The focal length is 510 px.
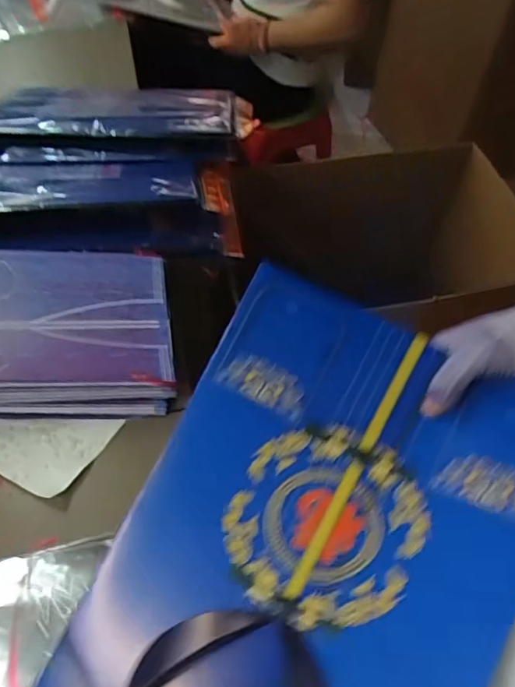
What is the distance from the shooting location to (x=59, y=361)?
0.601 meters

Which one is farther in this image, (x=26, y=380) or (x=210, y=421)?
(x=26, y=380)

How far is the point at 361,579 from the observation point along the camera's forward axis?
35.0 cm

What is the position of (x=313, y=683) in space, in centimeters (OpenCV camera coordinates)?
(3.9, 23.9, 32.9)

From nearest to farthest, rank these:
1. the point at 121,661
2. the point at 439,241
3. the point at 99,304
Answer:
the point at 121,661
the point at 99,304
the point at 439,241

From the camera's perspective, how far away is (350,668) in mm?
328

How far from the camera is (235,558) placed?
0.375m

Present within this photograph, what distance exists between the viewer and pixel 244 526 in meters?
0.383

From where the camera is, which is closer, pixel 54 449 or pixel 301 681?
pixel 301 681

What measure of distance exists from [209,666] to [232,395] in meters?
0.203

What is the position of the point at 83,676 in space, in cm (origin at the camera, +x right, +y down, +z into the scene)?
(-13.1, 25.2, 35.9)

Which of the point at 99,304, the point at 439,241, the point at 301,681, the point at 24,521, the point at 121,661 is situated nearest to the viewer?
the point at 301,681

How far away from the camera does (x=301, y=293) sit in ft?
1.351

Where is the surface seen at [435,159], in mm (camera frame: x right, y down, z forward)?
(403, -403, 1223)

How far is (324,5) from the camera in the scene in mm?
1376

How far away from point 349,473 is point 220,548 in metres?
0.116

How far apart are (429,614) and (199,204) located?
602 millimetres

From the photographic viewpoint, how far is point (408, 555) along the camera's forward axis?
13.62 inches

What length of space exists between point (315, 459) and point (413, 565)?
10.5cm

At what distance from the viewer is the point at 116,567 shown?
1.267ft

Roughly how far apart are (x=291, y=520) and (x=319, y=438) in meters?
0.067

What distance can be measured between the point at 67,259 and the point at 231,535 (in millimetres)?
481
